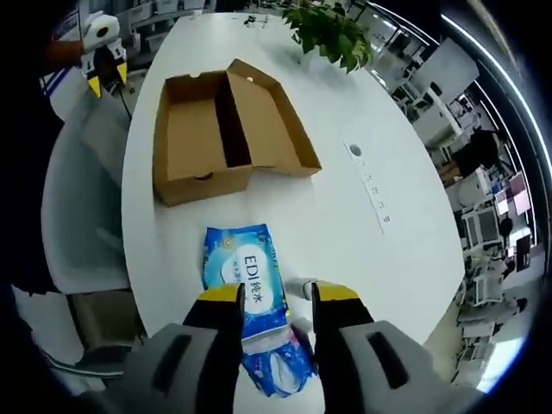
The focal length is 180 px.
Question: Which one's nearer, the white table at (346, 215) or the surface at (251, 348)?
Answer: the surface at (251, 348)

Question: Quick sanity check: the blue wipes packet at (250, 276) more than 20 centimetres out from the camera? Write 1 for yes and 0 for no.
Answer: 1

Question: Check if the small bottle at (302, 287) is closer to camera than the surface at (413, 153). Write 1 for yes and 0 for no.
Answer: 1

